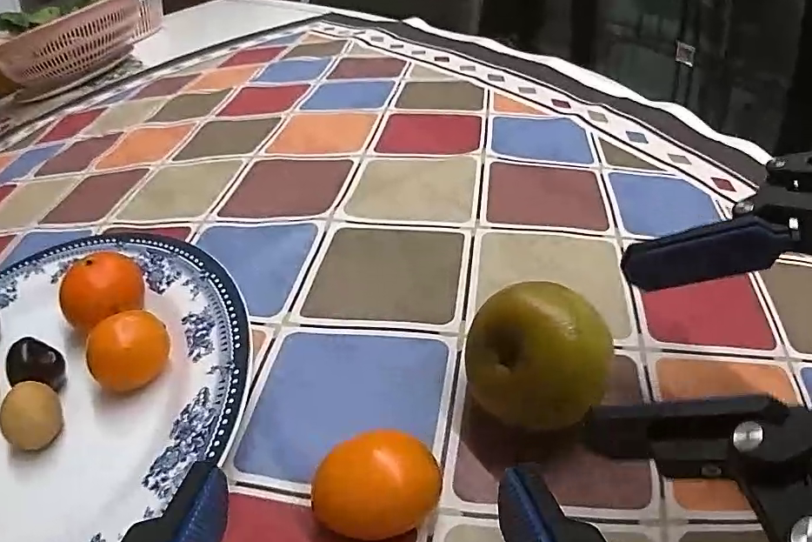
Question: If the round orange fruit at [376, 484] were pushed straight away from the small tan round fruit at [32, 418], which way would it move from the camera's view, right or left?
Answer: right

Question: If a scanner read the photo column by column starting from the right, which would it reach first: the round orange fruit at [376, 484] or the small tan round fruit at [32, 418]?
Answer: the round orange fruit

Question: Which side edge of the image is the blue-and-white plate at [23, 519] not close to, left or right?
Answer: right

